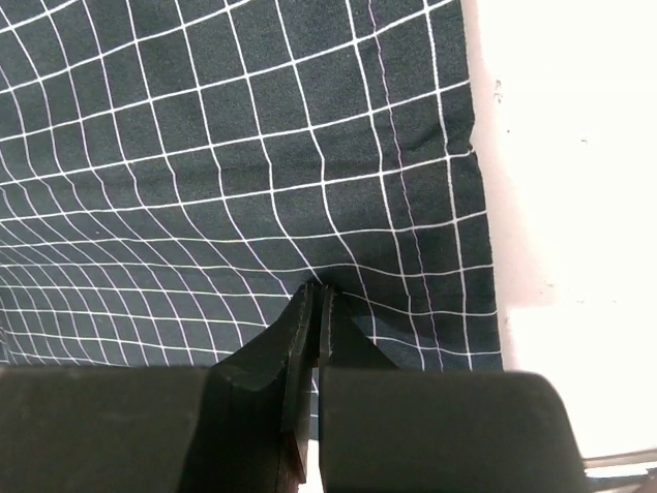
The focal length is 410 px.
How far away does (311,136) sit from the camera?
0.374 feet

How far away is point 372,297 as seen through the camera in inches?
5.34

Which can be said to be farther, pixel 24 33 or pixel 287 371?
pixel 24 33

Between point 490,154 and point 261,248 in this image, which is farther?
point 261,248

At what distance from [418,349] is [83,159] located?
0.467 ft

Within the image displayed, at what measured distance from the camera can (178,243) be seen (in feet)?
0.53

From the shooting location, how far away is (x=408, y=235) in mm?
115

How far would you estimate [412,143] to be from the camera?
103mm

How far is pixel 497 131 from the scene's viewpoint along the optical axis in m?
0.10

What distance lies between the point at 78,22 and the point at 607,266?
0.560ft

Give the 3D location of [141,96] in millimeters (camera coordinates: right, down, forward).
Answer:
(-60, -48, 131)

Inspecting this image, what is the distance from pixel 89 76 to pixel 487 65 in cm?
12.6

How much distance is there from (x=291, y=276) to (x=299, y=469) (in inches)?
2.95

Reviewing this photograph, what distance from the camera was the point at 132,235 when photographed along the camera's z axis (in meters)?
0.17

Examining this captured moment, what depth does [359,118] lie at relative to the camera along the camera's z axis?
0.346ft

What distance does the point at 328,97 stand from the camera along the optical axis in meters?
0.11

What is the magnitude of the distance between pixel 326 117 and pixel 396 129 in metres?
0.02

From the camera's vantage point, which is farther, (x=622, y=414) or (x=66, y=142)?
(x=66, y=142)

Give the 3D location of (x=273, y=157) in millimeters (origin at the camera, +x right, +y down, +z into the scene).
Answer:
(-17, -27, 123)

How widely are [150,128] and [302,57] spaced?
0.203ft

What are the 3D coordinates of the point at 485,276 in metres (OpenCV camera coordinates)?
(0.044, 0.008, 0.113)

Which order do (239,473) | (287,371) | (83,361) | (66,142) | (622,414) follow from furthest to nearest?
(83,361)
(66,142)
(622,414)
(287,371)
(239,473)

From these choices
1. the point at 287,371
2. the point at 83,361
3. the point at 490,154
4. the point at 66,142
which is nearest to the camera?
the point at 287,371
